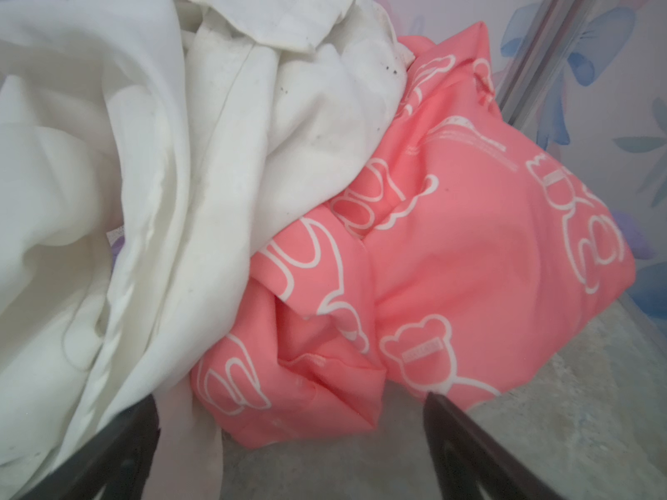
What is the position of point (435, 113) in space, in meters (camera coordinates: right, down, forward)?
(0.050, -0.064, 0.150)

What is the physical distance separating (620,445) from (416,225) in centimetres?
16.7

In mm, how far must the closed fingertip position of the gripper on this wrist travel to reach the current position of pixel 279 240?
55

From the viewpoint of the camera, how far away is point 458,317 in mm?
118

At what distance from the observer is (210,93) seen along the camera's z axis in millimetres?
104

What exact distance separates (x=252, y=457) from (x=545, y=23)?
1.627ft

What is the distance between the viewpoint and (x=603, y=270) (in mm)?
149

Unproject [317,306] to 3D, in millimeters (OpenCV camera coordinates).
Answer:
(-7, 18, 99)

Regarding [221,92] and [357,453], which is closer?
[221,92]

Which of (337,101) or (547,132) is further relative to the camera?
(547,132)

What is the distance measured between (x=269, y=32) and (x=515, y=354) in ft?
0.508

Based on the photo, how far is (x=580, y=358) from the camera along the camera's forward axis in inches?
8.04

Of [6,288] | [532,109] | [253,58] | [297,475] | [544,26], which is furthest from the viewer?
[532,109]

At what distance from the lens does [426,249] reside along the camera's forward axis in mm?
120

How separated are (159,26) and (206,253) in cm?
7.9

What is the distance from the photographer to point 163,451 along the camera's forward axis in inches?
4.21

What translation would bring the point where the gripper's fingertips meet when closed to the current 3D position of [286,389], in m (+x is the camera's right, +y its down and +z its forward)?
(-0.003, -0.001, 0.012)

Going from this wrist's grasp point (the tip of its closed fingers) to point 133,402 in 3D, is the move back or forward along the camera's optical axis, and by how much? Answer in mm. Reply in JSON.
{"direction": "back", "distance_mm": 21}

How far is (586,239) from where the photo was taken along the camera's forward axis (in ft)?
0.474

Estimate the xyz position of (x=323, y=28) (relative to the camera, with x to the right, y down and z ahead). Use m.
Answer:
(-0.006, -0.103, 0.139)

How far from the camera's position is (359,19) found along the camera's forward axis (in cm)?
17.8

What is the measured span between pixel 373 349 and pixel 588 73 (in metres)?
0.407

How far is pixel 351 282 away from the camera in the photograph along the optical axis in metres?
0.105

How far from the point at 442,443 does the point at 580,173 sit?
0.380m

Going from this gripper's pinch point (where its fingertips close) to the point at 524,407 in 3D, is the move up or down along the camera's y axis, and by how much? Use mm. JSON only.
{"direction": "down", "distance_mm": 34}

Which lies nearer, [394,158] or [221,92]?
[221,92]

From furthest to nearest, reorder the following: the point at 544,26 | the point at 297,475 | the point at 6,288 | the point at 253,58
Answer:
the point at 544,26 → the point at 297,475 → the point at 253,58 → the point at 6,288
